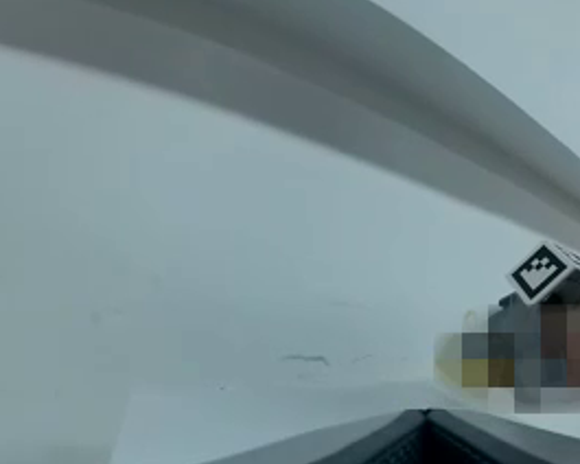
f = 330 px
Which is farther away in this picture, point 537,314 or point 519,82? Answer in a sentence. For point 537,314 versus point 519,82, the deeper object is point 519,82.
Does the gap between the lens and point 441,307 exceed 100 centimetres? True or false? false
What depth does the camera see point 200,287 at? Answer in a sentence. Measured from the camera, point 200,287 is 49.6 centimetres away.
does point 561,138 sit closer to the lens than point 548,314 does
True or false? false
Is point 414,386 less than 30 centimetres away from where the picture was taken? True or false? false
